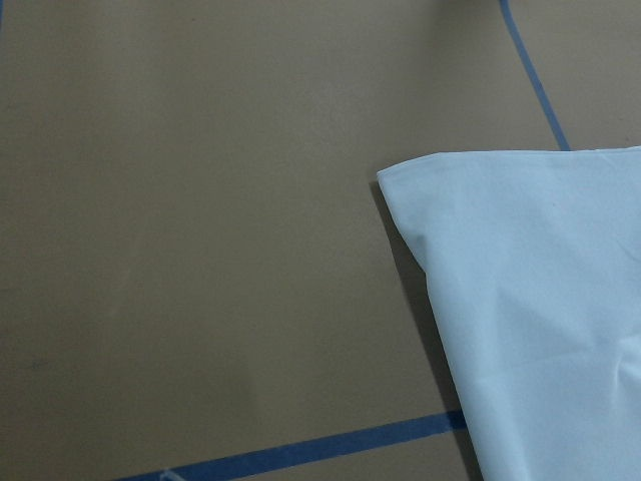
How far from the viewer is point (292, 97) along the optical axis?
1.038 feet

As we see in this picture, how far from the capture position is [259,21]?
33.7 centimetres

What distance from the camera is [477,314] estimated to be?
28.1 cm

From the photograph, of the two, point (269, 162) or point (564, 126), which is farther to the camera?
point (564, 126)

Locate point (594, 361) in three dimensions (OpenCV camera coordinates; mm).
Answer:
(170, 74, 290)

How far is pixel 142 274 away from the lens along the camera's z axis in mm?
243

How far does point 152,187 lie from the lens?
264 mm

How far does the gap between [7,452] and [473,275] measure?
0.257 meters

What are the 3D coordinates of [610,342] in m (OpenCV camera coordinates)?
(0.186, 0.064, 0.299)

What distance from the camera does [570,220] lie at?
0.335 metres

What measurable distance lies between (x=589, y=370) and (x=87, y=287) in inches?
11.52

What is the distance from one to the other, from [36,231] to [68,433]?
0.101 metres

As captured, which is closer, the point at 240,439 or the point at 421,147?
the point at 240,439

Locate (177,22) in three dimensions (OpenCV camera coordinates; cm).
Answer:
(-9.8, -15.0, 31.7)

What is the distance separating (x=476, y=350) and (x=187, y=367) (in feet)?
0.530

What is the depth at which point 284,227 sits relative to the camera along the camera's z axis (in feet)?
0.902

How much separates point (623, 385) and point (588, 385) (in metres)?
0.027

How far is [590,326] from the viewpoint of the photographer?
0.983 ft

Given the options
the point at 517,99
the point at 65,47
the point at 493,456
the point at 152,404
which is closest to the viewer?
the point at 152,404

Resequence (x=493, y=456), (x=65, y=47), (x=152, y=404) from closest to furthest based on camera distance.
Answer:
(x=152, y=404), (x=493, y=456), (x=65, y=47)

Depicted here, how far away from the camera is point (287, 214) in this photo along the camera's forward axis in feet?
0.915

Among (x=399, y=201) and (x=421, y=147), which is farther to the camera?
(x=421, y=147)

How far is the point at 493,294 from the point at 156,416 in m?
0.204
